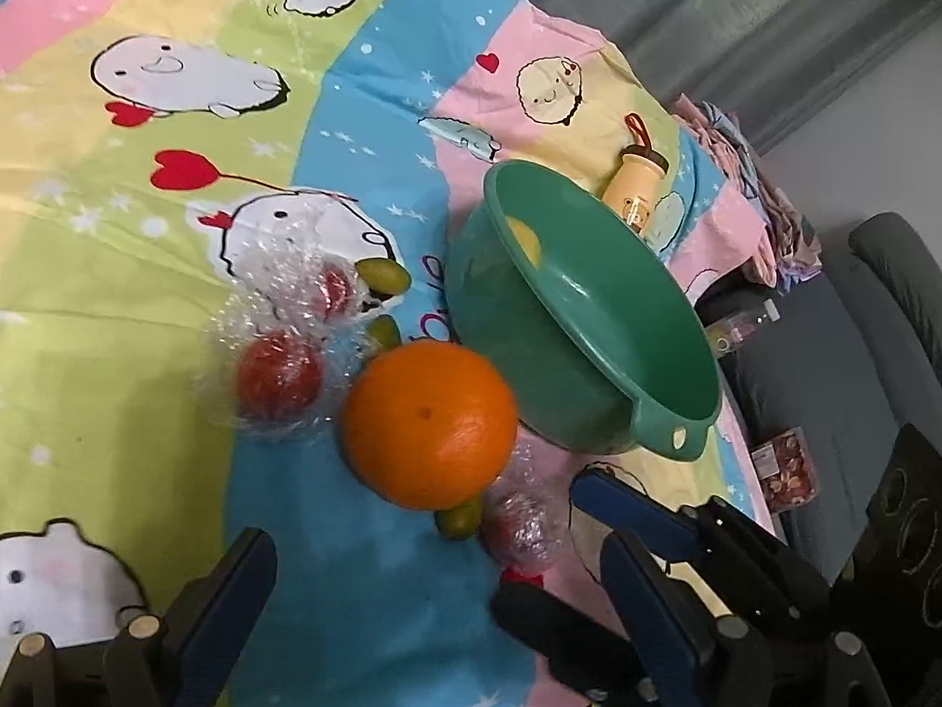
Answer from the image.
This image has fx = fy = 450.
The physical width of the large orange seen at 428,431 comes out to 61 mm.
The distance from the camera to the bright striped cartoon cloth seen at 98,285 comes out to 136 mm.
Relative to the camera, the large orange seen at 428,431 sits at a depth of 148 mm.
